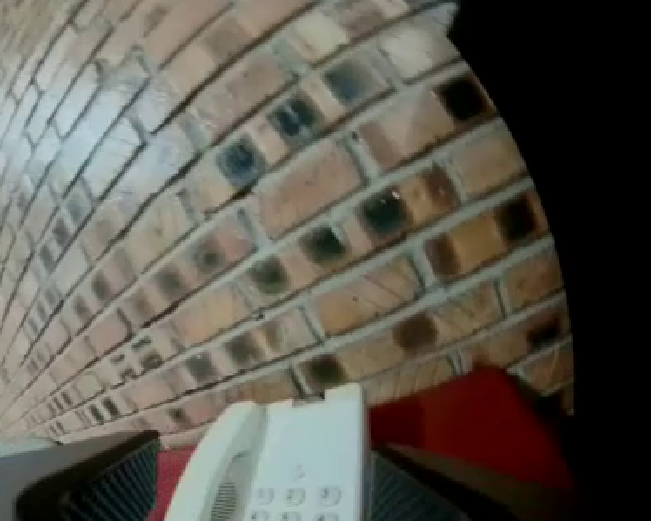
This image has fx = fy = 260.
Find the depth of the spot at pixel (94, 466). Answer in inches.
1.4
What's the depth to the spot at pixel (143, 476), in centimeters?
5.1
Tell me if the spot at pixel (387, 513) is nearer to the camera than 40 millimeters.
no
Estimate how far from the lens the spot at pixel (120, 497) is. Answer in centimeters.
3.8
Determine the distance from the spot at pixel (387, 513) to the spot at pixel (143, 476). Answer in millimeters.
81
